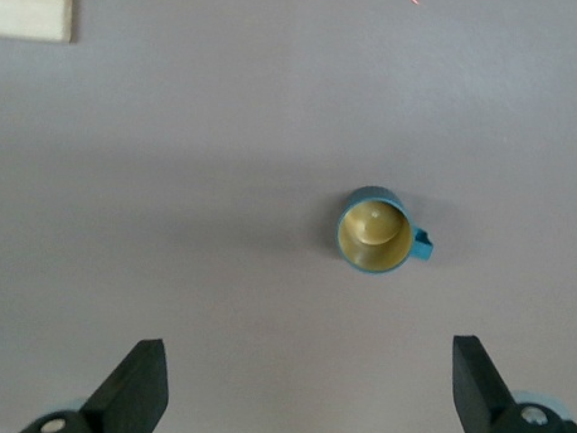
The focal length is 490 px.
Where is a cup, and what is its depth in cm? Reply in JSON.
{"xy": [379, 237], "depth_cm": 59.3}
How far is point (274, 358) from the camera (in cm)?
62.9
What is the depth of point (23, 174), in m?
0.616
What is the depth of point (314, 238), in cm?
60.4
